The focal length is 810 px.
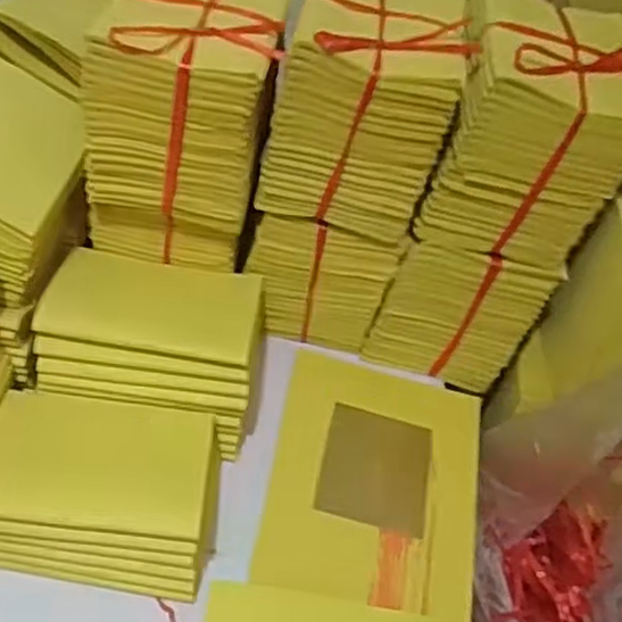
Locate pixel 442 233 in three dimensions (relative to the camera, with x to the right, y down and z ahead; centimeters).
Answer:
(10.0, -5.9, 65.2)

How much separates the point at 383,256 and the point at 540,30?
7.78 inches

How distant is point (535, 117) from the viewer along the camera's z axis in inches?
22.98

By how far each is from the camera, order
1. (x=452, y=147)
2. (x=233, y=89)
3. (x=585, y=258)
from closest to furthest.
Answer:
(x=233, y=89), (x=452, y=147), (x=585, y=258)

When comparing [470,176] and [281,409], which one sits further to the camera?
[281,409]

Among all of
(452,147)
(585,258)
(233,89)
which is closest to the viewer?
(233,89)

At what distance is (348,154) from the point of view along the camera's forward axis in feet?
1.966

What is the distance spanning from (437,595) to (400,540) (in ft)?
0.154

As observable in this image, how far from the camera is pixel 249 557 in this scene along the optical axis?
589mm

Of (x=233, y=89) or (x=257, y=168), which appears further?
(x=257, y=168)

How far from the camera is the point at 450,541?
628mm

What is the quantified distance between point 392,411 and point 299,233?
0.579 feet

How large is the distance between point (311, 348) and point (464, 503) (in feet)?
0.607

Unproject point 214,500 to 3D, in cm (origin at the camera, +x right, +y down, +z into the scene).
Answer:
(-7.4, 14.6, 61.3)

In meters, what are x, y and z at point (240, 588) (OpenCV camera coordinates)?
(-0.050, 0.197, 0.568)

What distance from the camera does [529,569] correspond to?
624 millimetres

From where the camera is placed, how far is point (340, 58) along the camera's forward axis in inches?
21.47

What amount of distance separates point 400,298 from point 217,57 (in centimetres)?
26.3

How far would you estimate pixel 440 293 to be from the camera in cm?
69.2

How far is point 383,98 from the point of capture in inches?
22.43

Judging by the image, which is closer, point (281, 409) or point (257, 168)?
point (257, 168)

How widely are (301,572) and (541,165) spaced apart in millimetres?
337

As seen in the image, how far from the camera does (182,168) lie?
1.950 ft
